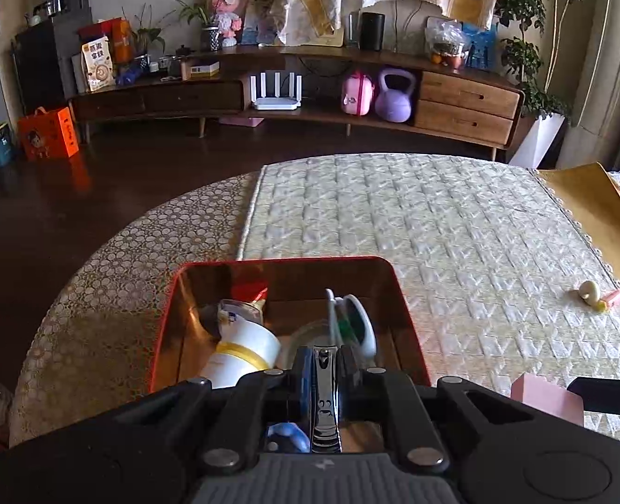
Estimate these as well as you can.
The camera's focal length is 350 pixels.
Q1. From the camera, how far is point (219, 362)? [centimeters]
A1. approx. 22.4 cm

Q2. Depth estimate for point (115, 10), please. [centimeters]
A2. approx. 152.5 cm

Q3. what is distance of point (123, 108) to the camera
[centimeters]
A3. approx. 164.4 cm

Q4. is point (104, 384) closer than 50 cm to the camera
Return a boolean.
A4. true

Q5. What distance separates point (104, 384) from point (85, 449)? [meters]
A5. approx. 0.258 m

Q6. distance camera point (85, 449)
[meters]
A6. approx. 0.053 m

